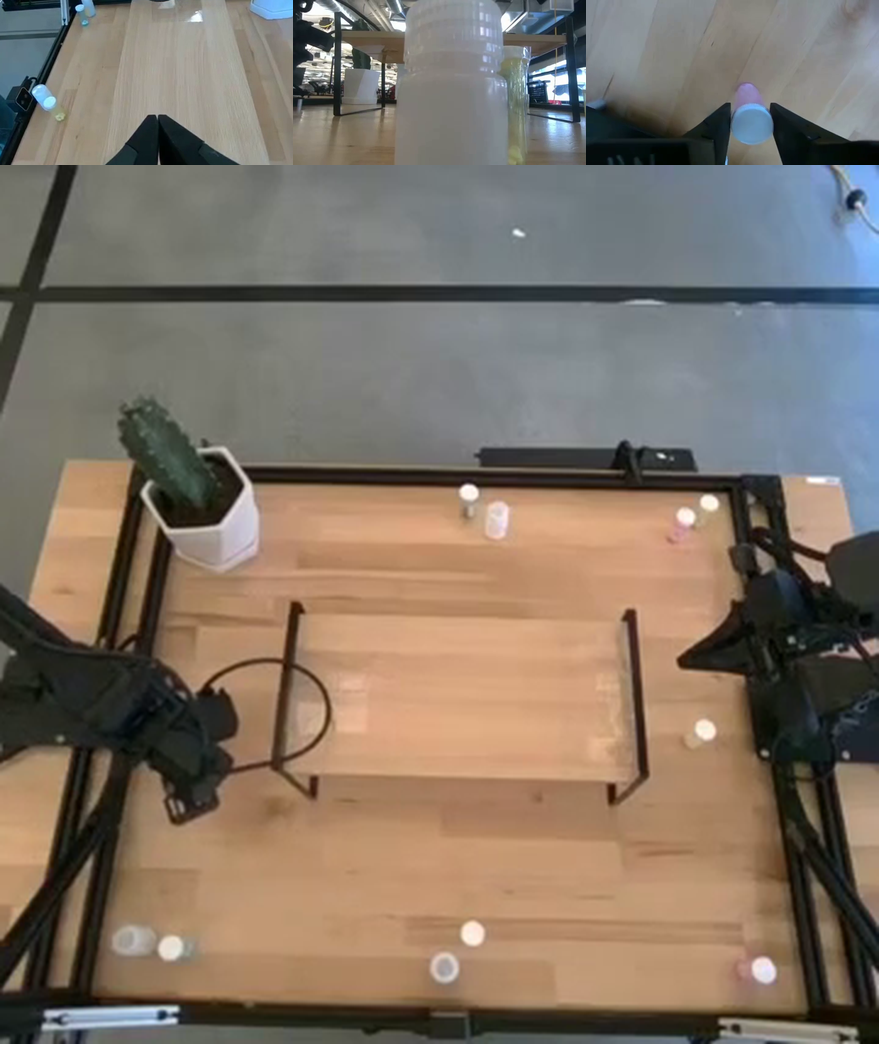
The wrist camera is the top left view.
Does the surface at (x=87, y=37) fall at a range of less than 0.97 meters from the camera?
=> yes
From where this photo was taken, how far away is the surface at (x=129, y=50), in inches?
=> roughly 15.6 inches
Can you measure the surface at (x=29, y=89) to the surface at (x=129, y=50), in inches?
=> roughly 11.2 inches
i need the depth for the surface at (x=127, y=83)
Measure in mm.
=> roughly 347 millimeters
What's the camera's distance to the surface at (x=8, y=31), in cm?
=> roughly 234.0 centimeters
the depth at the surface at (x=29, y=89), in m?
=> roughly 0.517 meters
